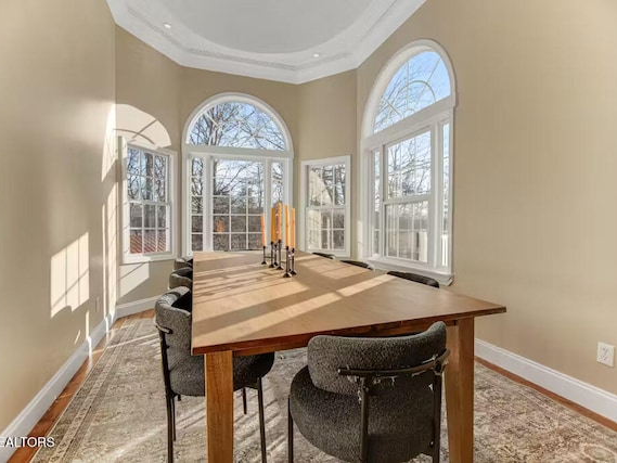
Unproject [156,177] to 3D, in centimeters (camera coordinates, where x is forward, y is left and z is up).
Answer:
(452, 209, 75)

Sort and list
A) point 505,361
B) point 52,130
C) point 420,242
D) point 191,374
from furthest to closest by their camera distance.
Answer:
point 420,242, point 505,361, point 52,130, point 191,374

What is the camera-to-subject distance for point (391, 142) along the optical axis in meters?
4.24

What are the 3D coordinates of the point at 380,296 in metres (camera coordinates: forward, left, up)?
(1.55, -0.33, -0.30)

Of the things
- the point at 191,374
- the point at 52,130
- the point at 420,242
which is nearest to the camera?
the point at 191,374

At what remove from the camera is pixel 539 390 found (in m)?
2.28

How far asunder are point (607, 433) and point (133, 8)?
5.48 m

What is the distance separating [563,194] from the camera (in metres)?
2.21

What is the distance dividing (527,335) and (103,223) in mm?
3922

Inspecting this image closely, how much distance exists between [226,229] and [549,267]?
4.14m

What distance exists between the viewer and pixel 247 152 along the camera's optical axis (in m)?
5.20

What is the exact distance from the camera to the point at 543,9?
90.4 inches

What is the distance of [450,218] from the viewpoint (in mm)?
3155

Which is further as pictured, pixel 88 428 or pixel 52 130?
pixel 52 130

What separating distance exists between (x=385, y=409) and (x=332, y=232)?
4266 millimetres

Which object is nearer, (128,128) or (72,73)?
(72,73)

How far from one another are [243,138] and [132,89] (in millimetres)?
1694

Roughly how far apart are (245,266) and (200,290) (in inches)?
33.4

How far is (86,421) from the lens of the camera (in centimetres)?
186

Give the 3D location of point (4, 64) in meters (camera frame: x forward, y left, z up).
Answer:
(1.58, 1.48, 0.81)

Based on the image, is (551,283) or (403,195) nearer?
(551,283)

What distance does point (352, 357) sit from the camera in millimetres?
932

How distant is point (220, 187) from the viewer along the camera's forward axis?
16.9 feet
